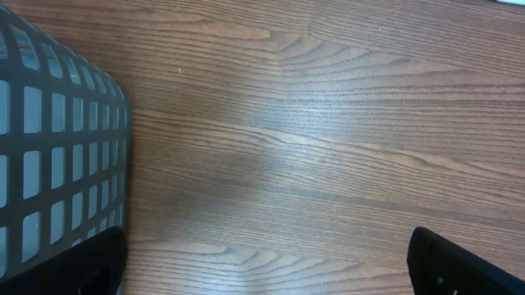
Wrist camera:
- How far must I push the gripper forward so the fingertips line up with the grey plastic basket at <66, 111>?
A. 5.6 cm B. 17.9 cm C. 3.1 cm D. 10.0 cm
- D
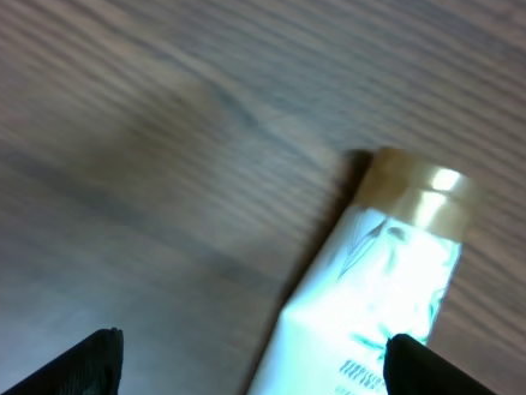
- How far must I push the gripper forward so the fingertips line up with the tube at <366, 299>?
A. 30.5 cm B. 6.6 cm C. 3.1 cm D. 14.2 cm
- B
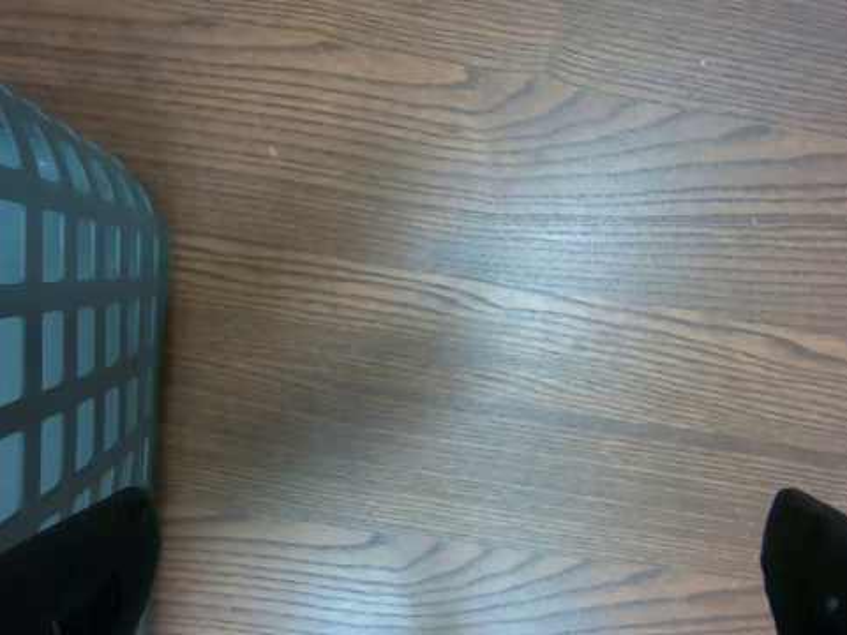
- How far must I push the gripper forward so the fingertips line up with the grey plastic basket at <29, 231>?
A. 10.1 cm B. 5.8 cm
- A
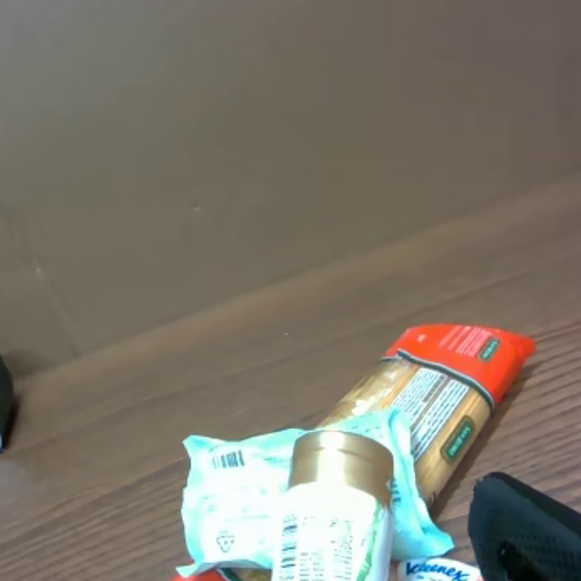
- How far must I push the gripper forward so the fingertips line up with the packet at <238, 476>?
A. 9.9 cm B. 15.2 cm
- B
